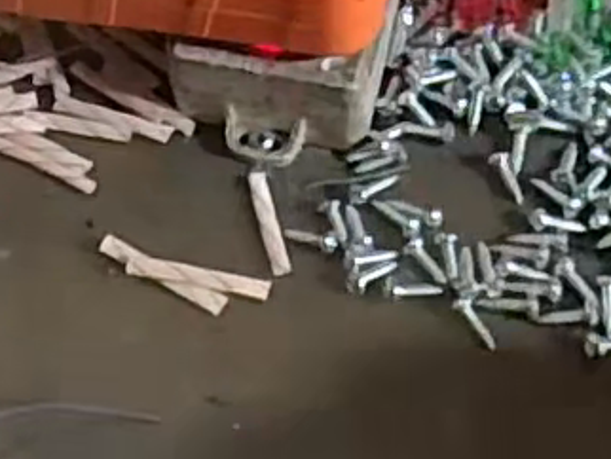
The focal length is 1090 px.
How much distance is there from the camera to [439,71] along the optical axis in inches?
11.72

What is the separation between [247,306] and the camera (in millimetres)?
273

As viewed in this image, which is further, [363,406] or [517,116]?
[517,116]

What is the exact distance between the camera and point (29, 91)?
294 millimetres

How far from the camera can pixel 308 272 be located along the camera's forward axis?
0.905ft

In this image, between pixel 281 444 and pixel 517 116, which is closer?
pixel 281 444

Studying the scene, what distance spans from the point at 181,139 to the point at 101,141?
22mm

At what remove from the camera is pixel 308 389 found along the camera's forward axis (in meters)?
0.266

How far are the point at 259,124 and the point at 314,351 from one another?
0.200 feet

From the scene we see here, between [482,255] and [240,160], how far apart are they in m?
0.067

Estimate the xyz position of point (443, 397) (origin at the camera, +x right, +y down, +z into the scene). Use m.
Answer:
(0.032, 0.039, 0.265)

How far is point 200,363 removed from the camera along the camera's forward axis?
0.268m

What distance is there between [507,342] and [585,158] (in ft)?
0.184

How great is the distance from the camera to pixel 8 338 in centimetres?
26.9

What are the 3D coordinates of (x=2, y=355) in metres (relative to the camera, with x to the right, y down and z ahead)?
(-0.075, 0.031, 0.267)

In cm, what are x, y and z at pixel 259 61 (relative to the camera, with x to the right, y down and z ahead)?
(-1.1, -4.1, 26.5)

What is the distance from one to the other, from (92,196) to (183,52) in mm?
47

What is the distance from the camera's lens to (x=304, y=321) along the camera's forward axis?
0.272 metres

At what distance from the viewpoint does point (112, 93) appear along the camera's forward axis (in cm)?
29.5

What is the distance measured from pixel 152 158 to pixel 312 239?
0.049 m

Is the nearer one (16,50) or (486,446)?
(486,446)
